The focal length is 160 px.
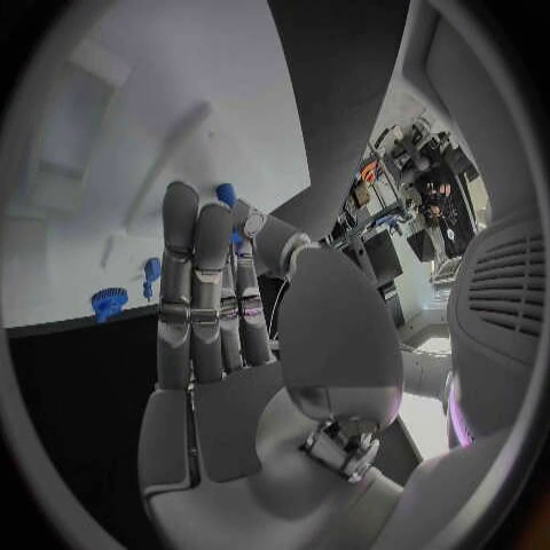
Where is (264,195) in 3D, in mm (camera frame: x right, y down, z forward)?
(-7, -78, 180)

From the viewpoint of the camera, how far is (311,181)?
20.5cm

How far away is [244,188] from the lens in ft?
0.492

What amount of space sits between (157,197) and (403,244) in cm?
358.3

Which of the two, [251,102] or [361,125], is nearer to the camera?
[251,102]

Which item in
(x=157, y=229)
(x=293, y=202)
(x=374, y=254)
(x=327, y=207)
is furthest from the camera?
(x=374, y=254)

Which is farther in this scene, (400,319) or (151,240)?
(400,319)

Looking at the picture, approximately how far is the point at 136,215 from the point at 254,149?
0.365 ft

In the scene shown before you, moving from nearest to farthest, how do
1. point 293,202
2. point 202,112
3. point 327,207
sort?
point 202,112, point 293,202, point 327,207

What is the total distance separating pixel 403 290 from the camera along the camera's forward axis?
2.491 m

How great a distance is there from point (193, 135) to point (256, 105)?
0.145ft

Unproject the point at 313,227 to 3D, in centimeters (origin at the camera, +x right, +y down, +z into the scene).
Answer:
(12.2, -10.7, 42.1)

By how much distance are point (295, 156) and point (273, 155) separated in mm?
28

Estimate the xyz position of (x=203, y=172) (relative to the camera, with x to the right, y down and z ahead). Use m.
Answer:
(-0.053, -0.065, 0.106)

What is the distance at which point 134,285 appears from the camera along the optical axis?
0.637 feet

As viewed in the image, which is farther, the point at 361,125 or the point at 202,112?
the point at 361,125

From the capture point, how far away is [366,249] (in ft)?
3.479

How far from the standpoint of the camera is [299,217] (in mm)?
307

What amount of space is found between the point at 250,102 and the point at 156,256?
0.174 m

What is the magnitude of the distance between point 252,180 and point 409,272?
11.795 ft

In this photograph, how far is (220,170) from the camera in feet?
0.373

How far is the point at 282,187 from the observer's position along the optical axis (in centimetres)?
18.4

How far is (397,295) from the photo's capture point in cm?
257.8
